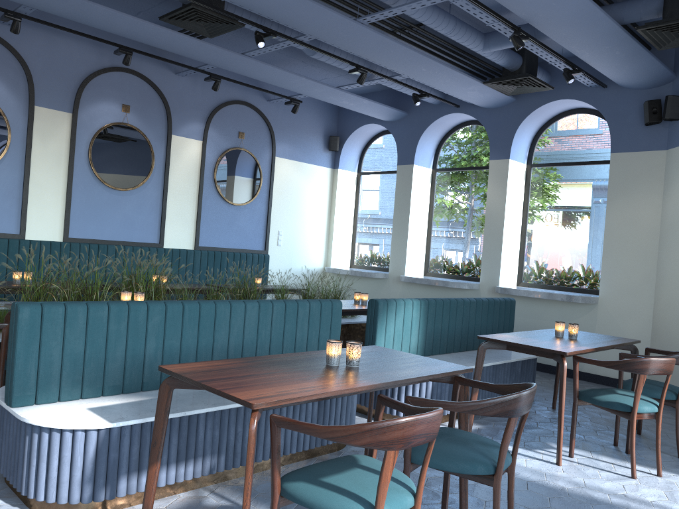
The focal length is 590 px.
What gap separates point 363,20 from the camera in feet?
18.2

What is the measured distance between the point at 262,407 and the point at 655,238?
5784mm

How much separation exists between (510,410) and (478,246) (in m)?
6.31

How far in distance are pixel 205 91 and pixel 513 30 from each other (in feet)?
14.6

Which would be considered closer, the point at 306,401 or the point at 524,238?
the point at 306,401

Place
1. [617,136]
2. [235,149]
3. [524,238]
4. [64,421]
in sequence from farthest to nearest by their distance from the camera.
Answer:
1. [235,149]
2. [524,238]
3. [617,136]
4. [64,421]

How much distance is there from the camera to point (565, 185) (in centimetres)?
771

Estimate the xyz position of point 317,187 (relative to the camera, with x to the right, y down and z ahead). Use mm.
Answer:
(-372, -1127, 9851)

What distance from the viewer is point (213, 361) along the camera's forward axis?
2.76 meters

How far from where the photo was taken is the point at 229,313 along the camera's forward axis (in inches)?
143

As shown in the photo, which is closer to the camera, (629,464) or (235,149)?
(629,464)

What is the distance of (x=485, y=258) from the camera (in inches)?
313

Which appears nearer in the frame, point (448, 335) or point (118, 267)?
point (448, 335)

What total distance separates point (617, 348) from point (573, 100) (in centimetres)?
357

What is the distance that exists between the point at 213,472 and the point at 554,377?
5027mm

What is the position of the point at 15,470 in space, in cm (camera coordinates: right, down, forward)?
(-153, 102, 278)

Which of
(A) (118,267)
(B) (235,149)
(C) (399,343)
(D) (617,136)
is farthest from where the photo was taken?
(B) (235,149)

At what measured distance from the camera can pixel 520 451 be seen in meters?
4.16

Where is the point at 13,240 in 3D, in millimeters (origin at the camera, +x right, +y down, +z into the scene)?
(-3641, -159, 6569)

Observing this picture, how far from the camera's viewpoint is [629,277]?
261 inches

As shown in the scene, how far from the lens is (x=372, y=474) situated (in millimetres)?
2226

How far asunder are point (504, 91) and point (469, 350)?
11.4 feet

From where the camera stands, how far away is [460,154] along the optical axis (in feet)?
29.1
